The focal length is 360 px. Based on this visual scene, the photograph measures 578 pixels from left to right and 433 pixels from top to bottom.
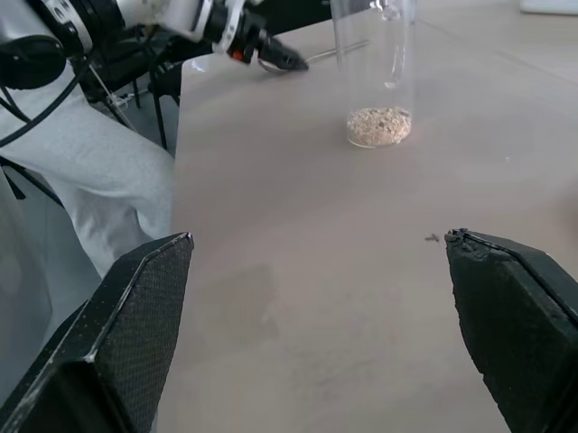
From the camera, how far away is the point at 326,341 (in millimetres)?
180

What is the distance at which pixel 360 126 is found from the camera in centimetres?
30.1

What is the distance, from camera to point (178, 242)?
0.090m

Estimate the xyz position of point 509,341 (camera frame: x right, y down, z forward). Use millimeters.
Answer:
(44, 24, 70)

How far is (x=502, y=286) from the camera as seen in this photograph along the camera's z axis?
0.072 m

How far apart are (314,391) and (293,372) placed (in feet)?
0.045

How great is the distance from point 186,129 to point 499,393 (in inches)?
15.65

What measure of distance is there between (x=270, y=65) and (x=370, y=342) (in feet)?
1.478

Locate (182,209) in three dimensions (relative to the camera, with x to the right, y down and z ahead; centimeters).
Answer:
(-8.5, -0.7, 29.4)

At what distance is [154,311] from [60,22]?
37.5 centimetres

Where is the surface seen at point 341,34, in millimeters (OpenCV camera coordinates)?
(42, -141, 272)

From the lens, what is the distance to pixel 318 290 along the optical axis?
0.204 m

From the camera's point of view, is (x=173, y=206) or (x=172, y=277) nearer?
(x=172, y=277)

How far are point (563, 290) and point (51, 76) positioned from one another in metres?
0.386

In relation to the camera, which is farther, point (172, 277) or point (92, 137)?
point (92, 137)

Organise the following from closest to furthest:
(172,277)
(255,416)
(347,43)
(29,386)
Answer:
(29,386), (172,277), (255,416), (347,43)

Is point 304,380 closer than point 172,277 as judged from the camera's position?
No

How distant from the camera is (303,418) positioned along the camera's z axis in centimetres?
15.4

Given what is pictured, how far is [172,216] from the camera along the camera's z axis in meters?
0.289

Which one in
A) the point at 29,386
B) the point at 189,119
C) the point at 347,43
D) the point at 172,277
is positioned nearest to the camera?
the point at 29,386

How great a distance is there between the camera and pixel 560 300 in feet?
0.199

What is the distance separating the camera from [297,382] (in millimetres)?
167

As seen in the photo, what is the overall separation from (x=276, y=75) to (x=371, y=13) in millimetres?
244
